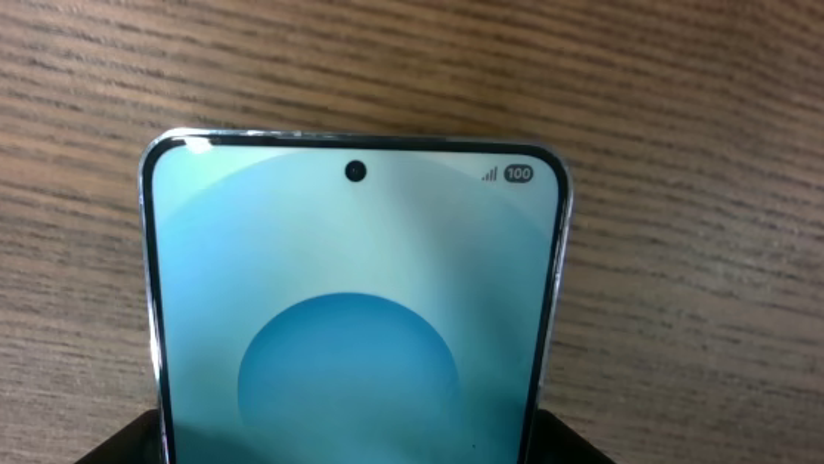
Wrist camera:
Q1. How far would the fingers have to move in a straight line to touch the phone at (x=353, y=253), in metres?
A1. roughly 0.04 metres

